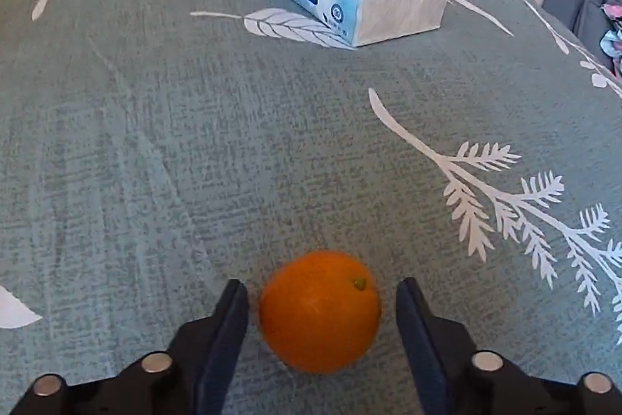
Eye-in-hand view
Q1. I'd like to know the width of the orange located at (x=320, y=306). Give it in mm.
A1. 37 mm

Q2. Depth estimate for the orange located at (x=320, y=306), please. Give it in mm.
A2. 102 mm

